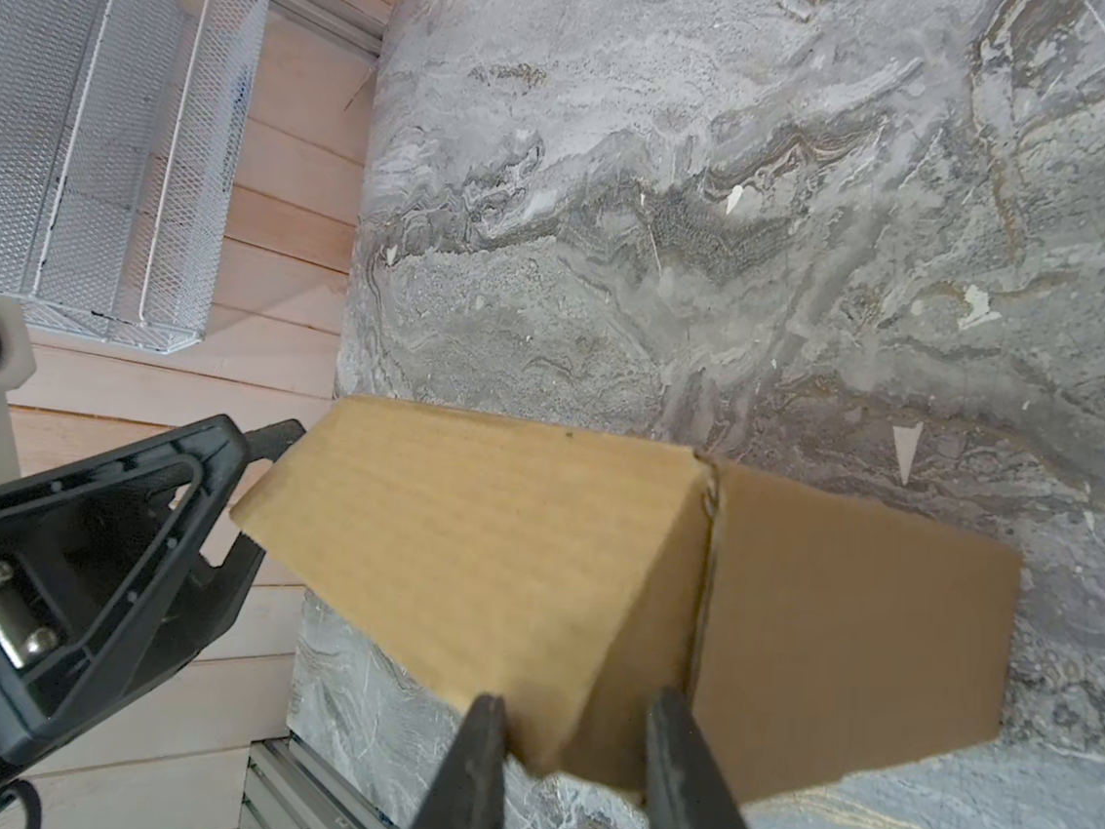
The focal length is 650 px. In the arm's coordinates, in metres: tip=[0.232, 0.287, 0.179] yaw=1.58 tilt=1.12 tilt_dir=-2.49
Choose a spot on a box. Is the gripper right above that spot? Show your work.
Box: pixel (848, 622)
Where the gripper would land: (566, 727)
Gap right in the image ≈ 0.012 m
Gap up in the image ≈ 0.012 m
Image right, in the arm's axes = (cos(yaw), sin(yaw)) = (cos(1.58), sin(1.58)) = (-0.009, 1.000)
Image up, in the arm's axes = (-sin(yaw), cos(yaw)) = (-1.000, -0.009)
Move = gap right × image right + gap up × image up = 0.012 × (-0.009, 1.000) + 0.012 × (-1.000, -0.009) = (-0.012, 0.012) m
Goal = tip + move = (0.232, 0.287) + (-0.012, 0.012) = (0.220, 0.299) m
Distance to move = √((-0.012)² + 0.012²) = 0.017 m
Lined up (within 0.02 m)? 0.017 < 0.02, so yes
